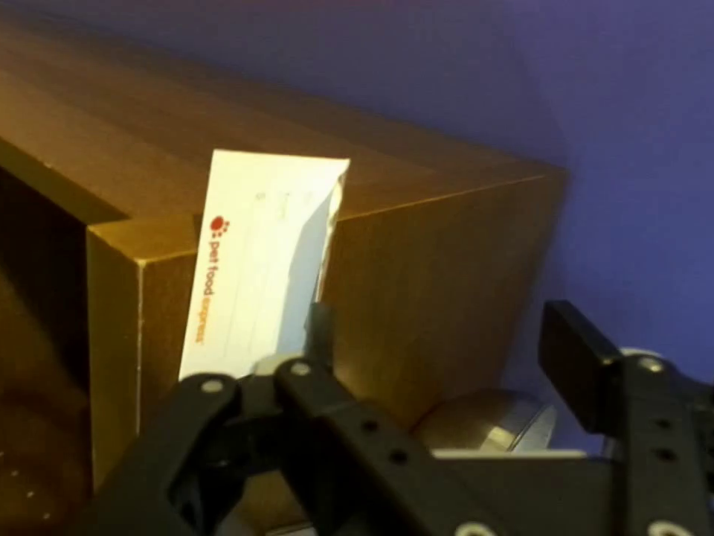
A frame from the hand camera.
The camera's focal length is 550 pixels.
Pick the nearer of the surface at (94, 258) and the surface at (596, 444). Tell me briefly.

The surface at (94, 258), by the look of it.

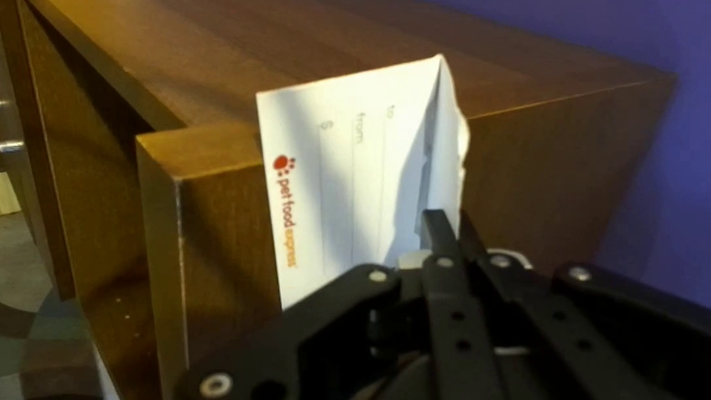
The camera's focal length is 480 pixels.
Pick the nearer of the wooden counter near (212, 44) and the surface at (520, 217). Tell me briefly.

The wooden counter near (212, 44), by the look of it.

